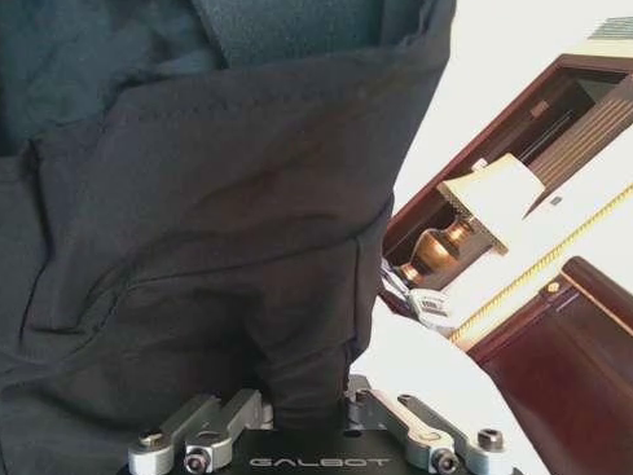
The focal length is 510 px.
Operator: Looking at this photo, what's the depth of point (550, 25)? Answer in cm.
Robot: 338.8 cm, roughly.
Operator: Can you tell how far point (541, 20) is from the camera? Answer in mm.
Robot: 3372 mm.
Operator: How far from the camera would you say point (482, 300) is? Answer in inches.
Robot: Estimated at 91.9 in.
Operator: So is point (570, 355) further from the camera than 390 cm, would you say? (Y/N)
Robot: N
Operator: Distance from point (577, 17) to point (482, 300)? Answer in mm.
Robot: Looks like 2158 mm.
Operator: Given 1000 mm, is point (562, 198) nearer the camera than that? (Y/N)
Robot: N
